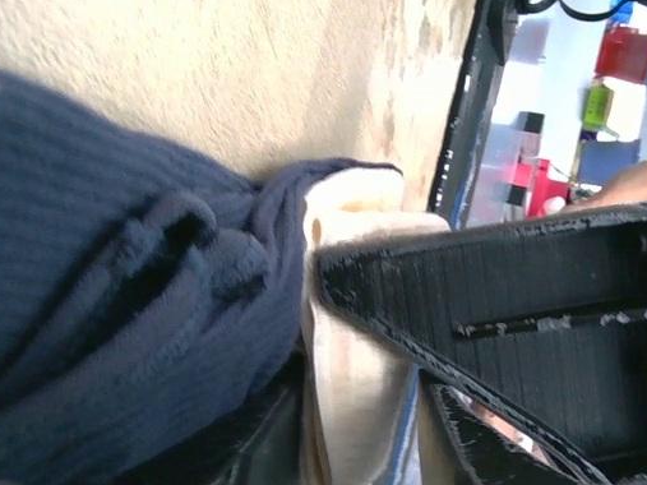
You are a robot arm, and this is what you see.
distance left right from fingers to the navy fabric at pixel column 73, row 272?
Options: left by 3 cm | right by 3 cm
left by 3 cm
